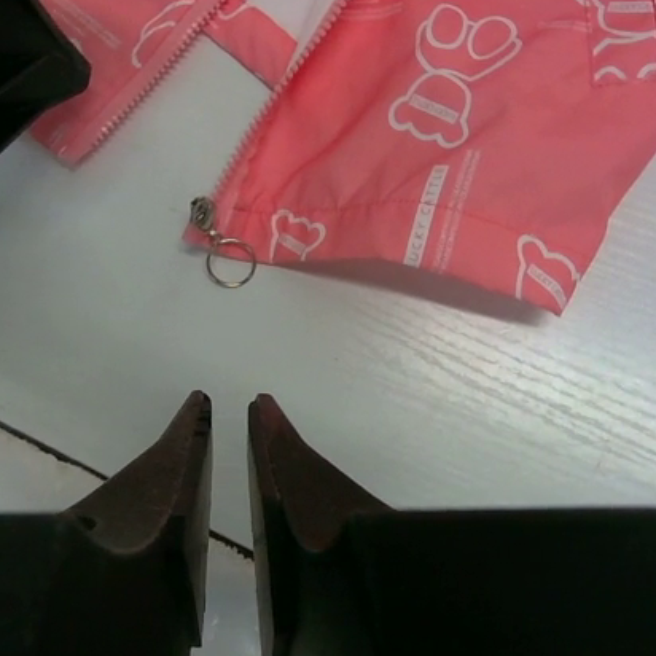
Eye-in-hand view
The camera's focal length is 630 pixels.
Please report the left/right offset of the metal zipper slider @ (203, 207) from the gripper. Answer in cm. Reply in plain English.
1.0 cm left.

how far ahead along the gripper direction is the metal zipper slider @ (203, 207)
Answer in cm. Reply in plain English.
Roughly 11.3 cm.

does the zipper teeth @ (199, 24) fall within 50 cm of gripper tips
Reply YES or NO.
YES

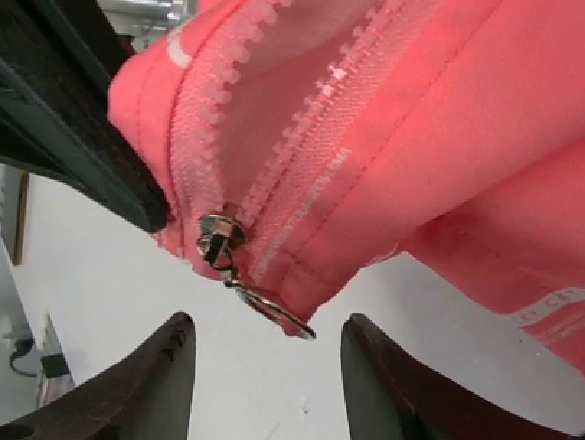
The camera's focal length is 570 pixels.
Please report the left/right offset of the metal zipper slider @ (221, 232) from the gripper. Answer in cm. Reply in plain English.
0.8 cm left.

